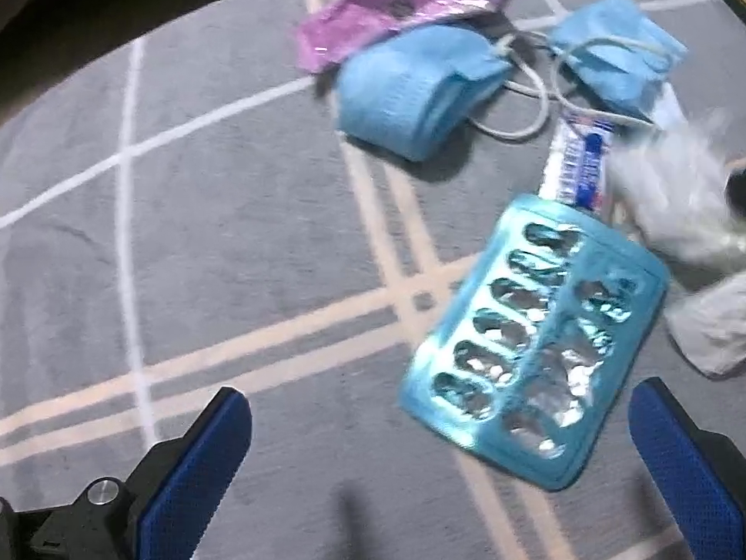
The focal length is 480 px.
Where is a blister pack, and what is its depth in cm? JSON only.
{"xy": [535, 350], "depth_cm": 16.2}
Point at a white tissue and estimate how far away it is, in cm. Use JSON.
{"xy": [697, 219], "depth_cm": 17.1}
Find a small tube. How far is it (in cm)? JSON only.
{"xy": [577, 161], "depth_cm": 19.2}
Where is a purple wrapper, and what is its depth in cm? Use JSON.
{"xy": [400, 7], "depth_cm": 21.5}
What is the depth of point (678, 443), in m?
0.08
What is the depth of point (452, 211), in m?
0.20
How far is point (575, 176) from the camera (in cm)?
18.9
